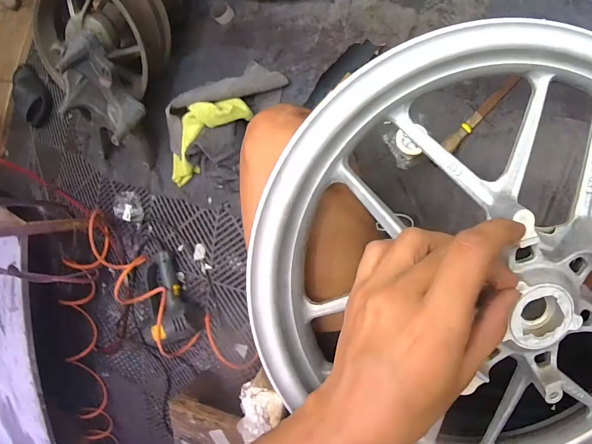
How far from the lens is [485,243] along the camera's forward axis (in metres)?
0.154

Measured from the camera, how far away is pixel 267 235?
0.251m

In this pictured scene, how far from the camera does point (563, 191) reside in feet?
2.190

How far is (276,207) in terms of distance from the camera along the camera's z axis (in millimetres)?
245

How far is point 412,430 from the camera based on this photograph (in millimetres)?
166

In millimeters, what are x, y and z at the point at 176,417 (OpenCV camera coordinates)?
(-282, 410, 732)

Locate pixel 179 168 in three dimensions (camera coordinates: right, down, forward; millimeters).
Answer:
(-269, -111, 855)

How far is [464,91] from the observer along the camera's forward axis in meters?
0.708

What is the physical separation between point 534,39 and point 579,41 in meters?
0.033

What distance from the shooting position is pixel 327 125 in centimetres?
22.8

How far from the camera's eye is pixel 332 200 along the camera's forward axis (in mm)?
320

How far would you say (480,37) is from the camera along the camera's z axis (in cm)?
19.8

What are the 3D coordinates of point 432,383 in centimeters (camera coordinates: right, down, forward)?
(5.5, 7.3, 15.4)
